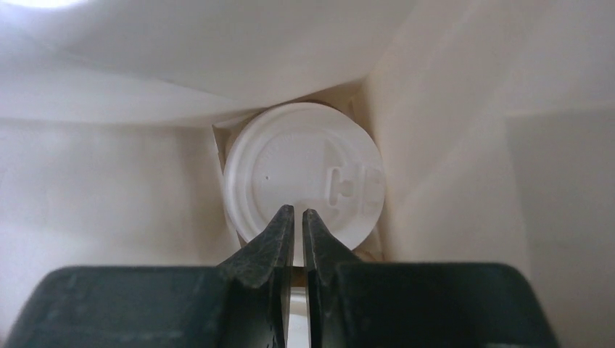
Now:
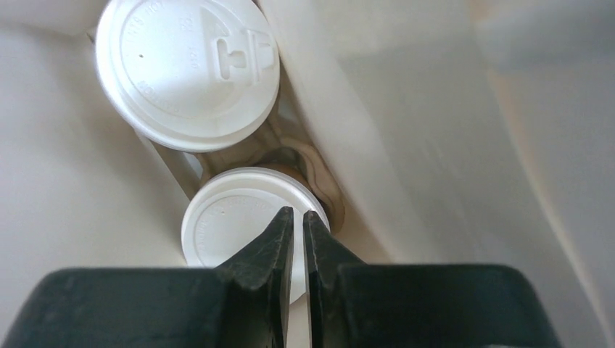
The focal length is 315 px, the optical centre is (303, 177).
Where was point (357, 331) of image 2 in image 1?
on the gripper
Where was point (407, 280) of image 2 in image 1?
on the gripper
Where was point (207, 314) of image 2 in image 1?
on the gripper
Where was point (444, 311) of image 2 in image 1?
on the gripper
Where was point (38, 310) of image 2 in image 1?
on the gripper
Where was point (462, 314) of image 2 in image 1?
on the gripper
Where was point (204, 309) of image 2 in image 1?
on the gripper
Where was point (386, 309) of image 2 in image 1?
on the gripper
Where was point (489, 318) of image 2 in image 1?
on the gripper
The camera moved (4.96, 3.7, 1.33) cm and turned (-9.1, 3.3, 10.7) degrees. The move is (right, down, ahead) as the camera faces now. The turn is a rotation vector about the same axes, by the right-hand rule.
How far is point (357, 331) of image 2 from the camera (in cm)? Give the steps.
Same point in image 1: it moves with the camera, so can't triangulate
Depth ≈ 3.1 cm
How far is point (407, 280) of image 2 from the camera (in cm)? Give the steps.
Same point in image 1: it moves with the camera, so can't triangulate
Depth ≈ 3.4 cm
